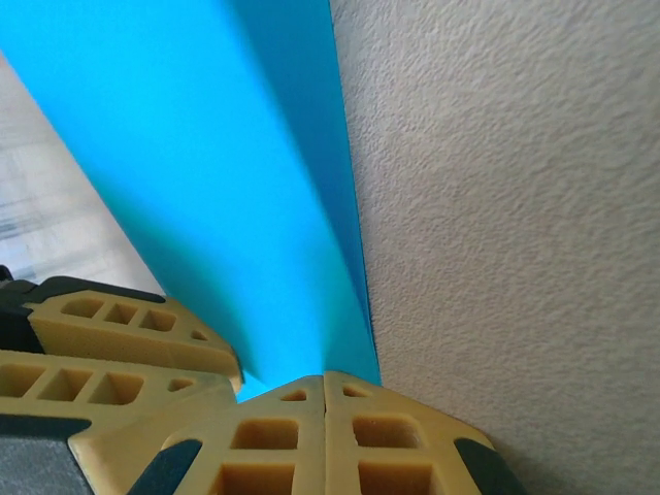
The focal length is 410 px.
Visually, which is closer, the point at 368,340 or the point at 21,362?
the point at 368,340

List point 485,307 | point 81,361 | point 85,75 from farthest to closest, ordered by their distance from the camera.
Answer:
point 81,361
point 85,75
point 485,307

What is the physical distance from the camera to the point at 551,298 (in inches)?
1.76

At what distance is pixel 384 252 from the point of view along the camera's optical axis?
0.198ft

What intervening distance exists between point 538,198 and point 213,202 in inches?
2.40

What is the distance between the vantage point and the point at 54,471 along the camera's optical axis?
0.267ft

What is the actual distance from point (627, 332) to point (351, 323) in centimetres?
4.1

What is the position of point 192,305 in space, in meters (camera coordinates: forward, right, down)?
(0.129, -0.043, 0.019)

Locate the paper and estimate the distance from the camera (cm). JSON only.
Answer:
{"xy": [237, 155], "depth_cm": 6.9}

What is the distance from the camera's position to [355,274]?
6.6cm

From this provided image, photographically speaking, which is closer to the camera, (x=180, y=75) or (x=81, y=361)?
(x=180, y=75)

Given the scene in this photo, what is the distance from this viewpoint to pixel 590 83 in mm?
35

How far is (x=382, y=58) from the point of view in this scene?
4.9cm

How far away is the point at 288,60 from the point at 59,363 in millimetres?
92

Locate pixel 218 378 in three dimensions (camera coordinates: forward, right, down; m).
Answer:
(0.109, -0.030, 0.036)

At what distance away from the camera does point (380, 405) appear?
0.072m

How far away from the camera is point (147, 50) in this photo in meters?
0.064

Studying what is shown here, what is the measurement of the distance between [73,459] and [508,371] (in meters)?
0.084
